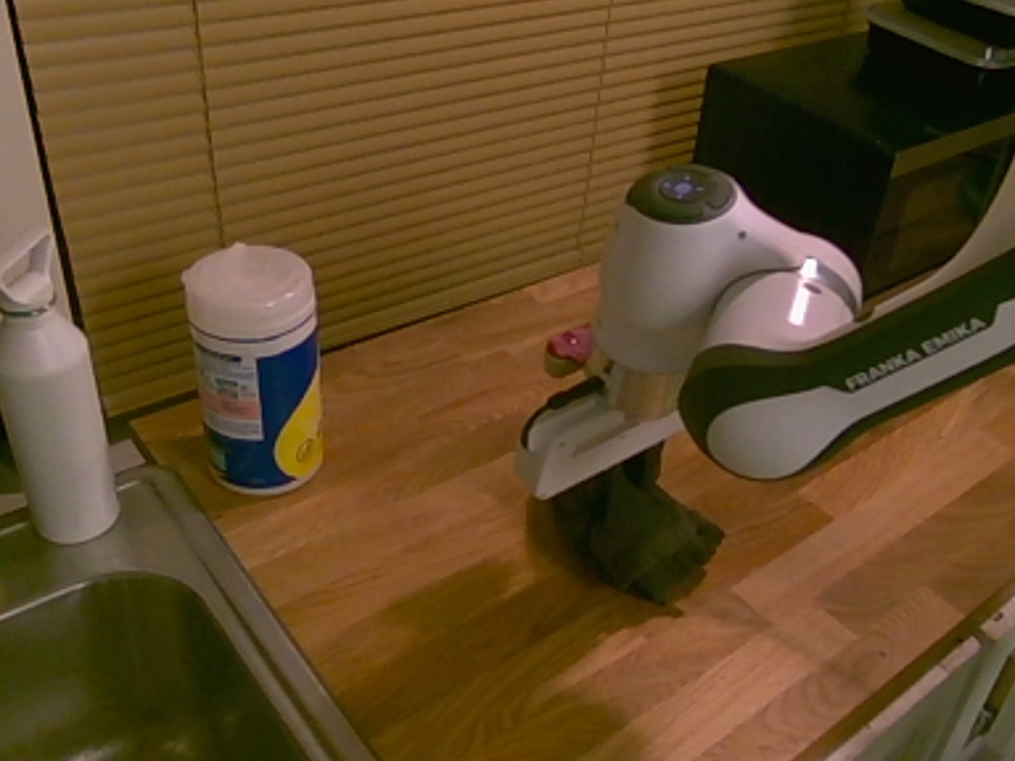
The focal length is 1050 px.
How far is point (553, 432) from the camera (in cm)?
76.9
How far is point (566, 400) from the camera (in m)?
0.762
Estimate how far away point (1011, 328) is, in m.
0.557
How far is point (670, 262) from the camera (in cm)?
67.6
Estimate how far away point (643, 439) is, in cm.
83.7
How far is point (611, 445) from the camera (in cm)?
81.4
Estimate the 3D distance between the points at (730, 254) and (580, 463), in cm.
21.6
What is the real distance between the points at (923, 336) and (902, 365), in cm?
2.2
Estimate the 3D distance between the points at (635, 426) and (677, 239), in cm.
19.9
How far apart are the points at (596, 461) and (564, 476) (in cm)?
2.9
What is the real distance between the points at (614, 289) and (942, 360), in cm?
22.6
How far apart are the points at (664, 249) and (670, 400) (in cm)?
13.9
